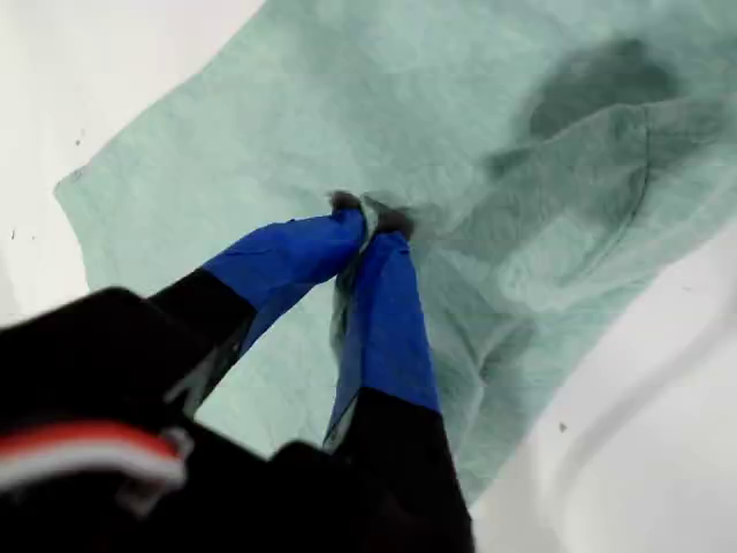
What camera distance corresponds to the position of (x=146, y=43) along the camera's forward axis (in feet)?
1.04

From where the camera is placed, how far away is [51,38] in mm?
371

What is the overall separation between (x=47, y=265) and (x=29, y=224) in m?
0.04

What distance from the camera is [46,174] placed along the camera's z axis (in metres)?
0.40

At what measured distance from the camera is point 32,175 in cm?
41.5

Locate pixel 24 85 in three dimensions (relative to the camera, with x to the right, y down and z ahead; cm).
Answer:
(-23.9, -13.4, 40.1)

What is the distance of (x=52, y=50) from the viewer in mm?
372

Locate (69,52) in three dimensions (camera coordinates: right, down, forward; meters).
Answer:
(-0.188, -0.143, 0.362)

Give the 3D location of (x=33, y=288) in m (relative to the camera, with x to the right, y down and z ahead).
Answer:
(-0.251, 0.009, 0.433)

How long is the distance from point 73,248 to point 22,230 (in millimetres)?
65

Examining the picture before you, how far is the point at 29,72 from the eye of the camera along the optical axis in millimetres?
396

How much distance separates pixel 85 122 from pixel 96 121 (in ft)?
0.04

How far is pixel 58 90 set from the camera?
37.6 centimetres

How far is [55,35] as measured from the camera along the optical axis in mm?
368

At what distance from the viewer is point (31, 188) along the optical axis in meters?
0.42

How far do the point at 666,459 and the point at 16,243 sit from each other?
0.45m
